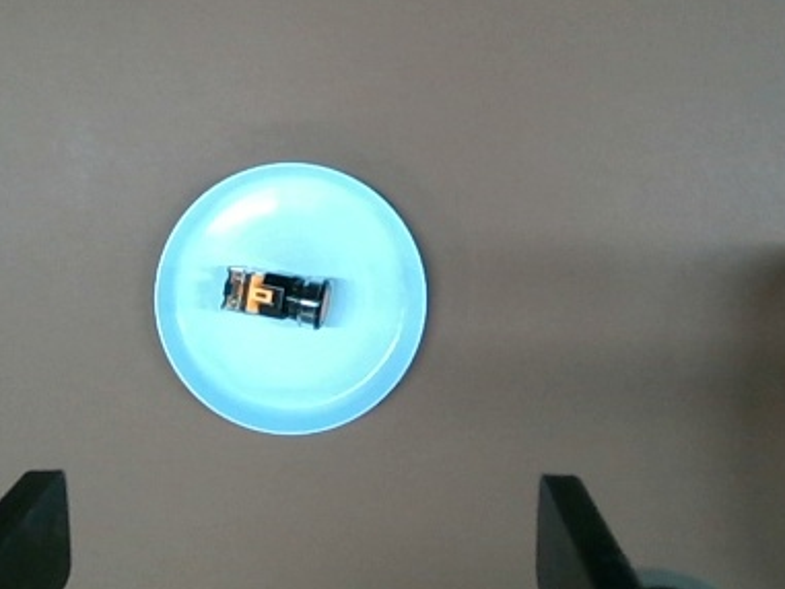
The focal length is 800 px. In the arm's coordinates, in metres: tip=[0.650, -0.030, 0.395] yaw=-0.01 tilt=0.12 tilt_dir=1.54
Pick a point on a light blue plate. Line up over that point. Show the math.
Light blue plate: at (301, 219)
Spot straight below the gripper: (338, 326)
Error right in the picture ≈ -0.025 m
Error up in the picture ≈ 0.075 m
Picture right, in the arm's axes = (cos(yaw), sin(yaw)) = (cos(-0.01), sin(-0.01)) = (1.000, -0.010)
Picture up, in the arm's axes = (-sin(yaw), cos(yaw)) = (0.010, 1.000)
Move = error right * picture right + error up * picture up = -0.025 * (1.000, -0.010) + 0.075 * (0.010, 1.000) = (-0.024, 0.075) m
New position = tip + move = (0.650, -0.030) + (-0.024, 0.075) = (0.626, 0.045) m
Distance to move = sqrt((-0.024)^2 + 0.075^2) = 0.079 m
Lined up to begin with (within 0.02 m)? 0.079 >= 0.02, so no
